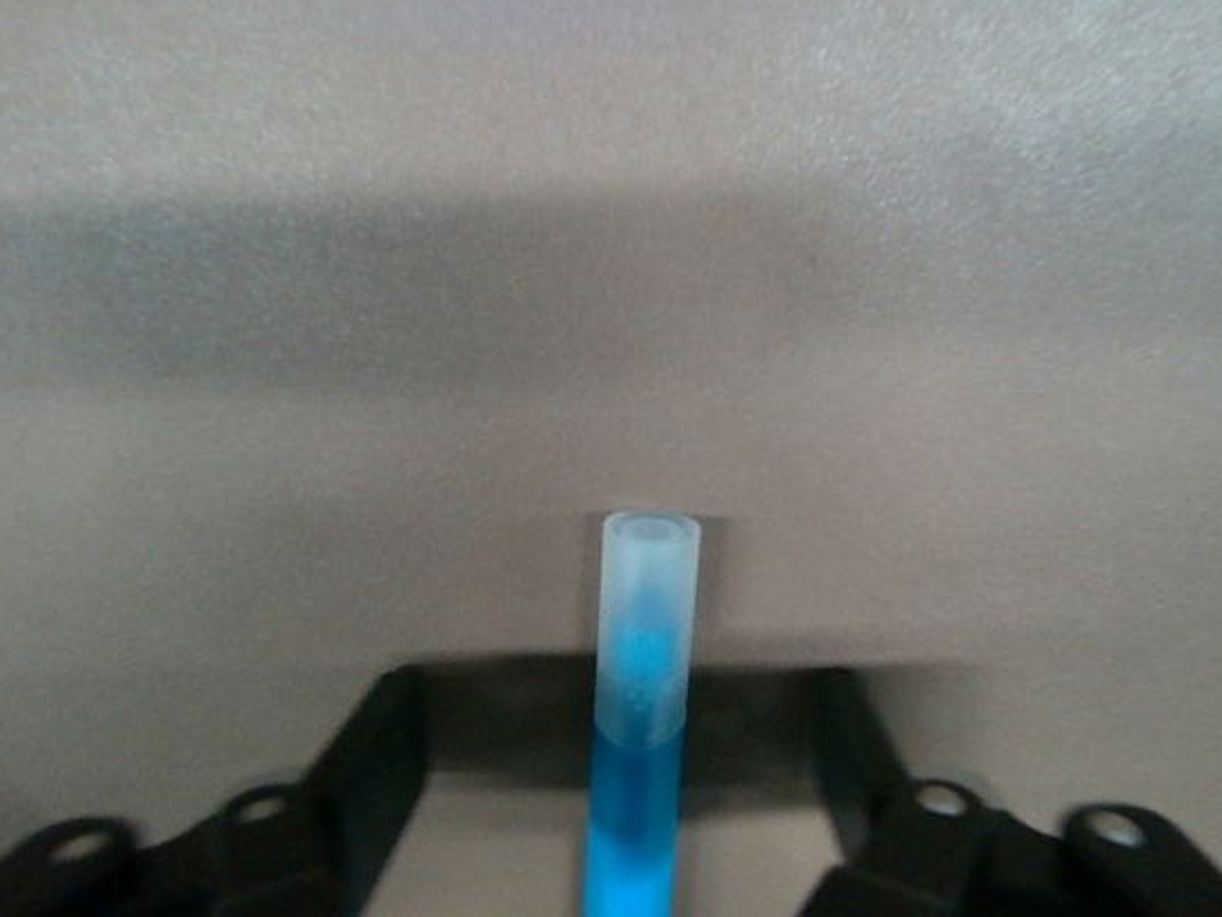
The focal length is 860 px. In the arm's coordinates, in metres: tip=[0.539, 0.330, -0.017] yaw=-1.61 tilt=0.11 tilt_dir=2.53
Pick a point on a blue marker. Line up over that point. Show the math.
Blue marker: pixel (642, 742)
Where the gripper would land: (618, 699)
Gap right in the picture ≈ 0.007 m
Gap up in the picture ≈ 0.007 m (measured parallel to the ground, though from here the point appears below the landing spot)
Picture right, in the arm's axes = (cos(yaw), sin(yaw)) = (cos(-1.61), sin(-1.61)) = (-0.039, -0.999)
Picture up, in the arm's axes = (-sin(yaw), cos(yaw)) = (0.999, -0.039)
Move = gap right · picture right + gap up · picture up = 0.007 · (-0.039, -0.999) + 0.007 · (0.999, -0.039) = (0.007, -0.007) m
New position = tip + move = (0.539, 0.330) + (0.007, -0.007) = (0.546, 0.323) m
Length of the move = √(0.007² + (-0.007)²) = 0.010 m
Lined up before moving (within 0.02 m)? 0.010 < 0.02, so yes
